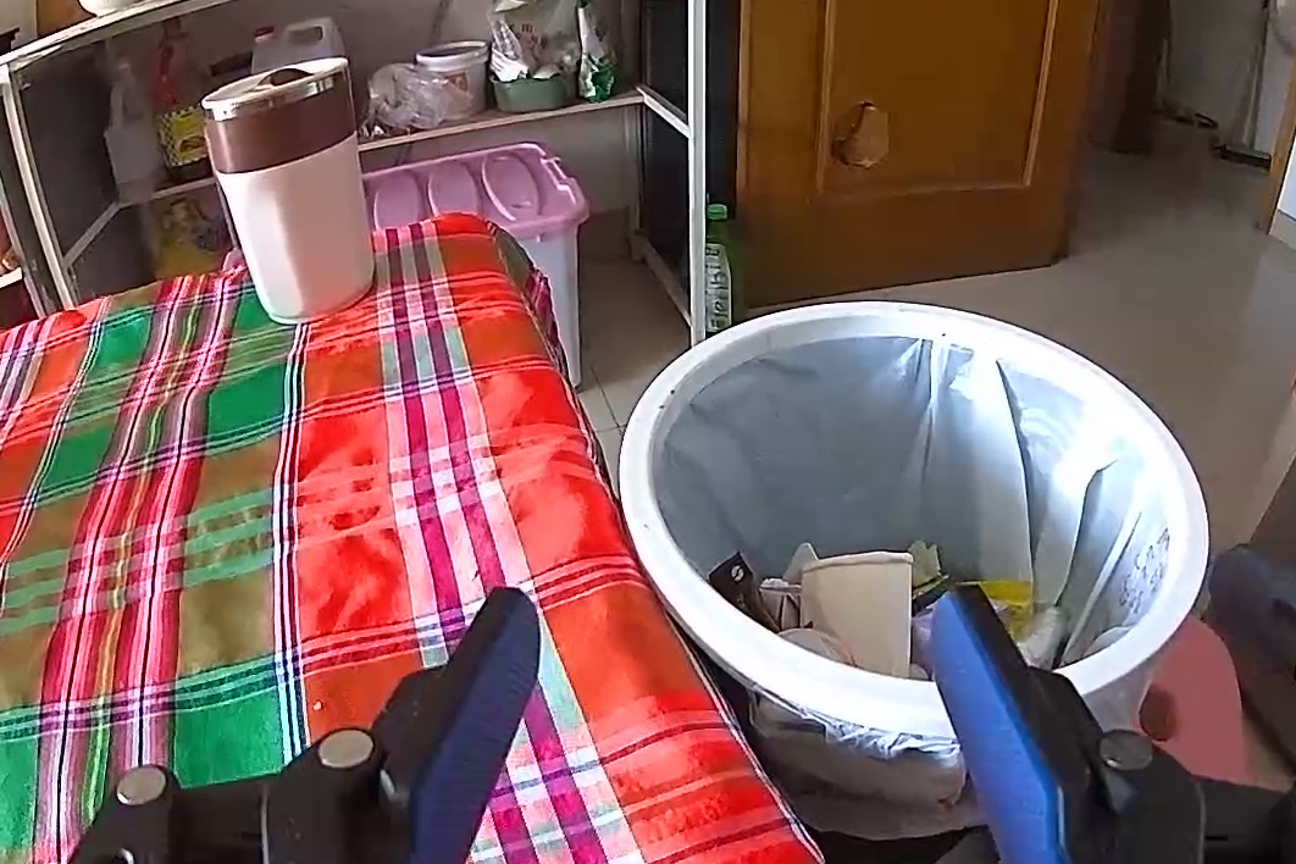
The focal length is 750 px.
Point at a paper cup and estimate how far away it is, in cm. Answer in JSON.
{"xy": [859, 609], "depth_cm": 30.0}
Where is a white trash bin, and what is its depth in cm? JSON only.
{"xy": [1170, 530], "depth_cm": 26.5}
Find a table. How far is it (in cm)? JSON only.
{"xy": [170, 542], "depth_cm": 23.6}
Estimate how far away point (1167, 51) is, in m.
2.416
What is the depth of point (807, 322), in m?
0.376
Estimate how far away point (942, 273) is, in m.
1.504
